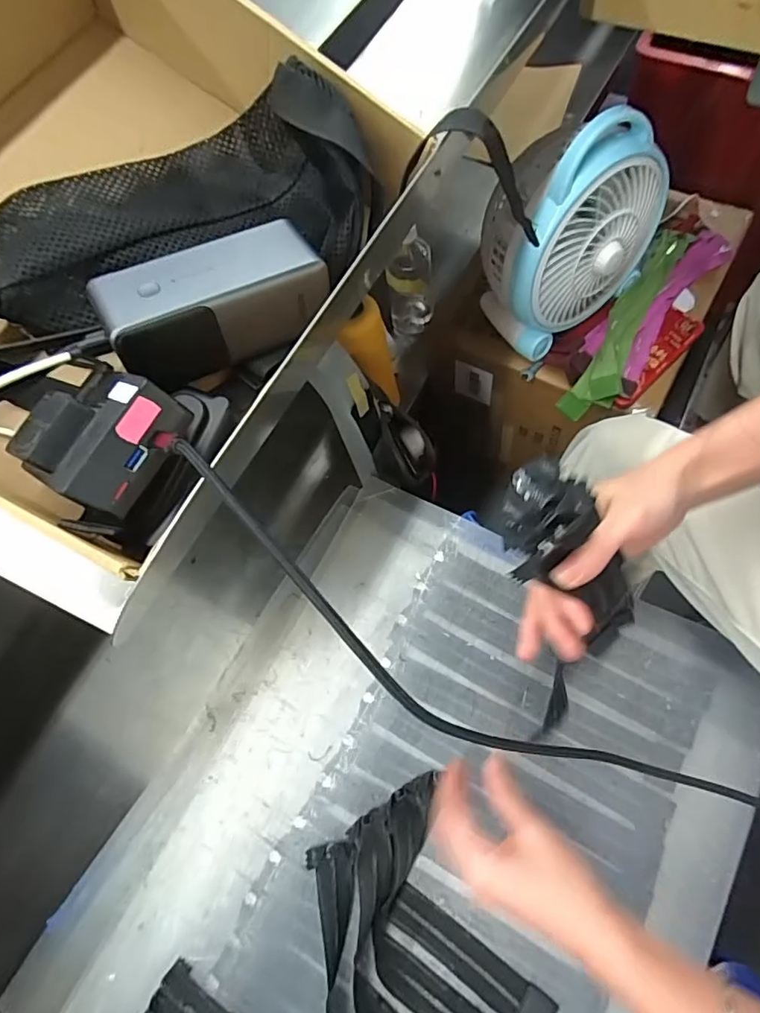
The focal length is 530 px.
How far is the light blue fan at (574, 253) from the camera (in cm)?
58.8
